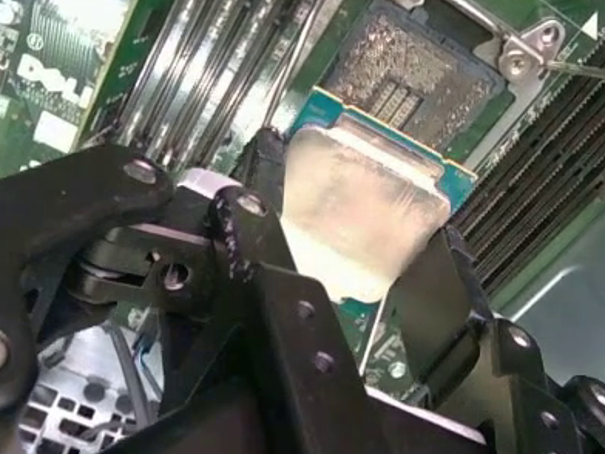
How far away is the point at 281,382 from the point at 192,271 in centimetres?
3.9

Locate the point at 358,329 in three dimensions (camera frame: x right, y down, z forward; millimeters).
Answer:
(24, 44, 262)

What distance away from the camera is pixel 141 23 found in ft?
0.566

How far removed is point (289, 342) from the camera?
0.078m

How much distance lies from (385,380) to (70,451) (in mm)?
149

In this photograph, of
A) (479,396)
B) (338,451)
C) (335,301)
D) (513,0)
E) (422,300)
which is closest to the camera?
(338,451)

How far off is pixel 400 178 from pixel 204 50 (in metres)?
0.089

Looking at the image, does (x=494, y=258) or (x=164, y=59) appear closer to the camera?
(x=164, y=59)

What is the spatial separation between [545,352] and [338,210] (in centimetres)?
12.2

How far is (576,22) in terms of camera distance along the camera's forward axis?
189 mm

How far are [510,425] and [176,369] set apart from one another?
0.054 metres

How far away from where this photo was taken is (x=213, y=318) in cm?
9.9

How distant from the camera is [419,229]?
149mm

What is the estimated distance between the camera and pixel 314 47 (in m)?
0.196

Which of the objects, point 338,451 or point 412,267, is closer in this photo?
point 338,451

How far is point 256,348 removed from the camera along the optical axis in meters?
0.081

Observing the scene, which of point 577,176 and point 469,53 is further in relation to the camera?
point 577,176

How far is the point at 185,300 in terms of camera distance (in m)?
0.107

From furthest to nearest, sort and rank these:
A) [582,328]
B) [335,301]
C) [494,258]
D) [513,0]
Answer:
[494,258]
[582,328]
[513,0]
[335,301]

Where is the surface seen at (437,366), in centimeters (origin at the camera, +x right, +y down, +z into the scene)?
(2.8, 2.9, 12.5)

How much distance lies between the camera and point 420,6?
0.613ft

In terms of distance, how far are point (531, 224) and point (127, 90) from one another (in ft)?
0.495

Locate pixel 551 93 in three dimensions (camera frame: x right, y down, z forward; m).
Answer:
(0.082, -0.044, 0.202)
